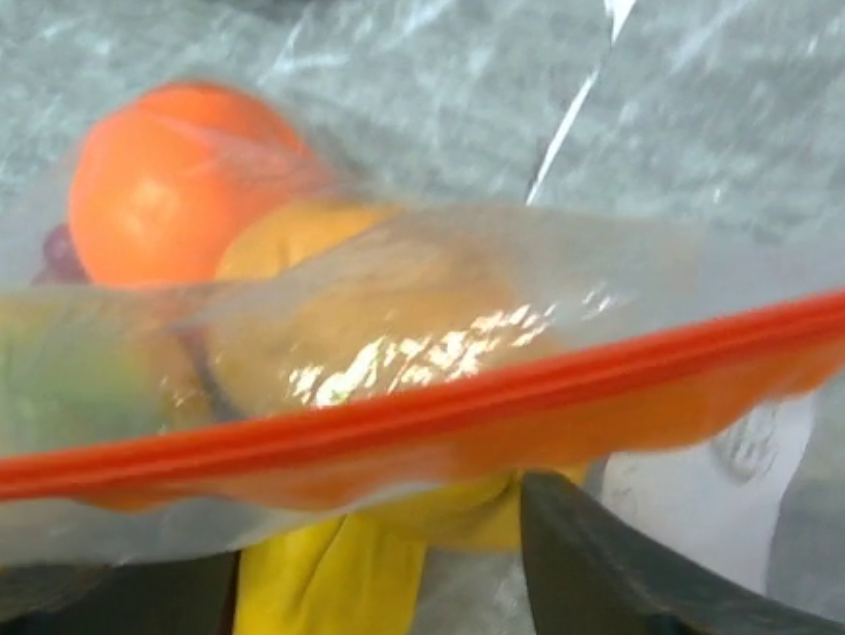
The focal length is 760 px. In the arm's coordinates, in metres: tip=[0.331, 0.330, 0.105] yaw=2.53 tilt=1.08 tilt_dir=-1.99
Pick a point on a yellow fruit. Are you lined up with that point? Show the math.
Yellow fruit: pixel (328, 591)
Spot straight below the gripper: (486, 492)
Gap right in the picture ≈ -0.026 m
Gap up in the picture ≈ -0.026 m
Picture right, in the arm's axes = (cos(yaw), sin(yaw)) = (cos(2.53), sin(2.53)) = (-0.819, 0.574)
Picture up, in the arm's axes = (-sin(yaw), cos(yaw)) = (-0.574, -0.819)
Move = gap right · picture right + gap up · picture up = -0.026 · (-0.819, 0.574) + (-0.026) · (-0.574, -0.819) = (0.036, 0.006) m
New position = tip + move = (0.331, 0.330) + (0.036, 0.006) = (0.367, 0.336) m
Distance to move = √(0.036² + 0.006²) = 0.036 m
Lined up (within 0.02 m)? 0.036 ≥ 0.02, so no
